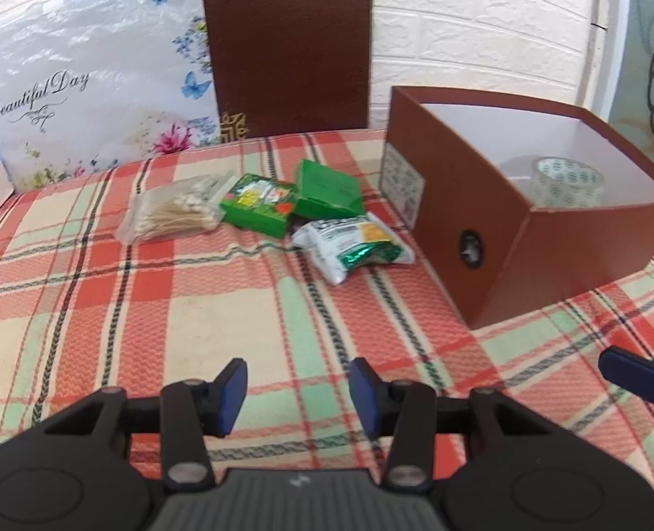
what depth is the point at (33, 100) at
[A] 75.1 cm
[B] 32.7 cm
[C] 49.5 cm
B
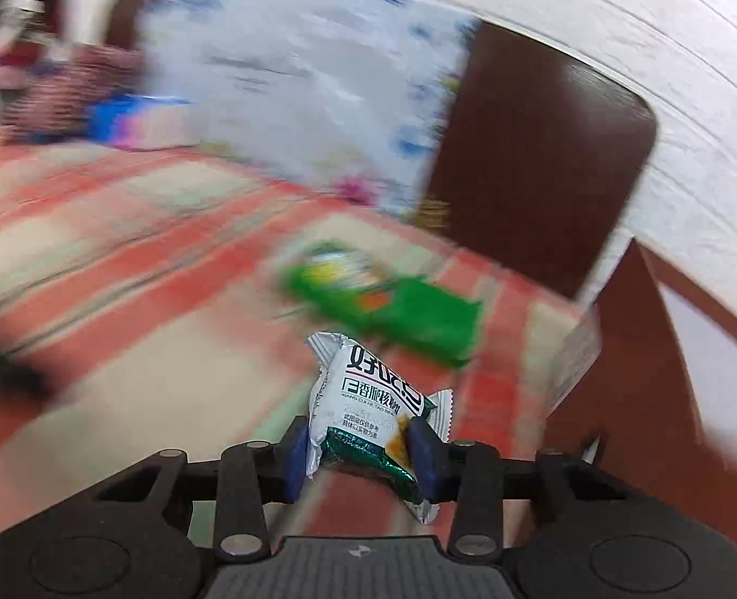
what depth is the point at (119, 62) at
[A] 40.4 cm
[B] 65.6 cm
A
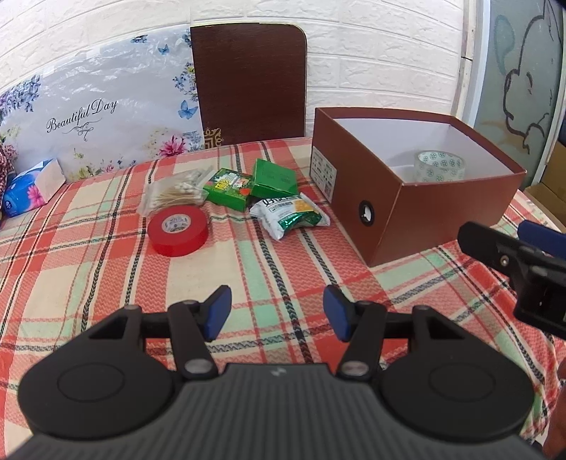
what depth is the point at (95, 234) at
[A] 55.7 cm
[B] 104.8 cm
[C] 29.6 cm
C
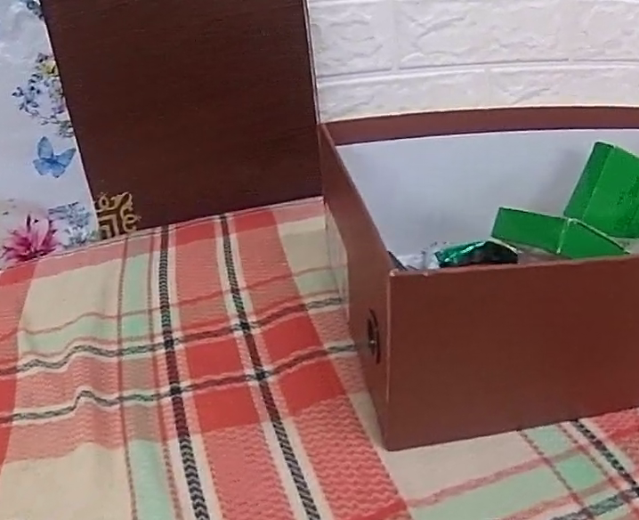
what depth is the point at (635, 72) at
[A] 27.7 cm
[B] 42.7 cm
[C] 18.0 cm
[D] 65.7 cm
D
